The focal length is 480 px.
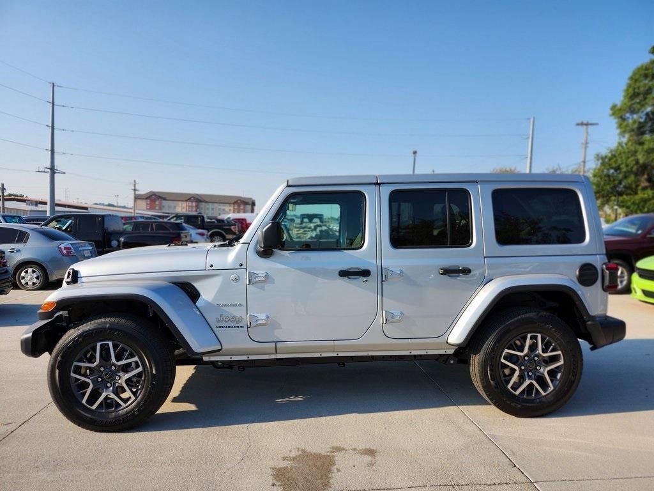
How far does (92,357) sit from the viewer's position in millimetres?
3777

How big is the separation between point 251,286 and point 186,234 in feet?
56.2

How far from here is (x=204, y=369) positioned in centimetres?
525

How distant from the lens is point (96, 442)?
11.7 ft

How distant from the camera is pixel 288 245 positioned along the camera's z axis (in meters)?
3.96

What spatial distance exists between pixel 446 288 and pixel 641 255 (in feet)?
27.7

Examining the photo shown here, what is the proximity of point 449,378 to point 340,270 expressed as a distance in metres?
1.97

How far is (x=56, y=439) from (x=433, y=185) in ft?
11.8

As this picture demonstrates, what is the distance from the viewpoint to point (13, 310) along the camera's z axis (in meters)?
8.33

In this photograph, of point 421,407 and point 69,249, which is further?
point 69,249

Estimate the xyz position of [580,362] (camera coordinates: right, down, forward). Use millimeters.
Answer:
(2111, 974, 3973)

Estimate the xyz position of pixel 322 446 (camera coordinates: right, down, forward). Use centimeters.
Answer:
(-3, 146, 348)

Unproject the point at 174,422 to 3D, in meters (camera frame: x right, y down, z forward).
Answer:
(-1.24, 1.44, 3.89)

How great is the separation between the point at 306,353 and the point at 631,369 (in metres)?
3.79

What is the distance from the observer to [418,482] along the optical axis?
302cm

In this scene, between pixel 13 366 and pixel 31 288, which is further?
pixel 31 288

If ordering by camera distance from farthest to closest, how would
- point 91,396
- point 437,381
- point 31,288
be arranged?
point 31,288 > point 437,381 > point 91,396

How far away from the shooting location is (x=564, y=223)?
13.6 ft

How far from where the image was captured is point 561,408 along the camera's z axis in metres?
4.18

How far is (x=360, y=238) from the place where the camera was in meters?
4.02

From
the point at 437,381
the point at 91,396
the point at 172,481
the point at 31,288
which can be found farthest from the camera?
the point at 31,288

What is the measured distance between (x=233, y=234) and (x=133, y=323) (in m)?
26.5

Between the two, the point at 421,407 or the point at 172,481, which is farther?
the point at 421,407
